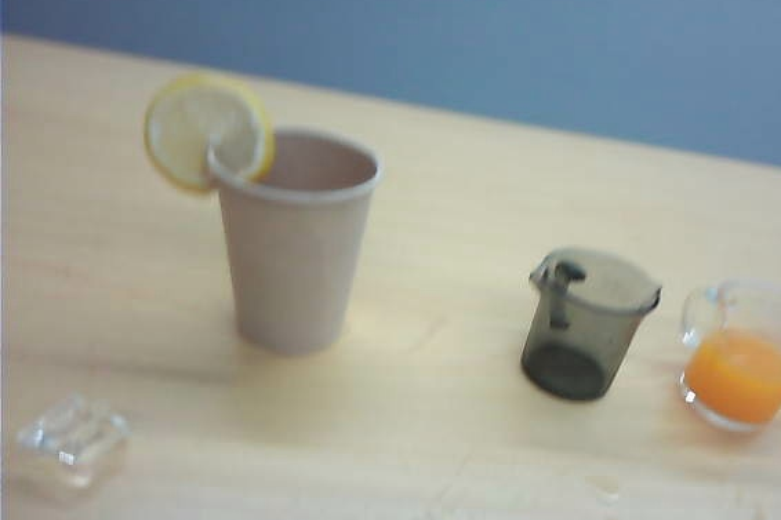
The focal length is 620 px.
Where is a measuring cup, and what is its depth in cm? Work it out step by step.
Pixel: (571, 308)
Endpoints: (540, 299), (627, 349)
Size in the image = sqrt((627 - 540)^2 + (349 - 299)^2) = 100 px
Actual size ≈ 4.8 cm
Depth = focal length * actual size / size in the image = 620 * 4.8 / 100 = 29.8 cm
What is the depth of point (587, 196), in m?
0.543
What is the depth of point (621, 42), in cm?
62.8
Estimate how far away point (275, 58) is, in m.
0.627
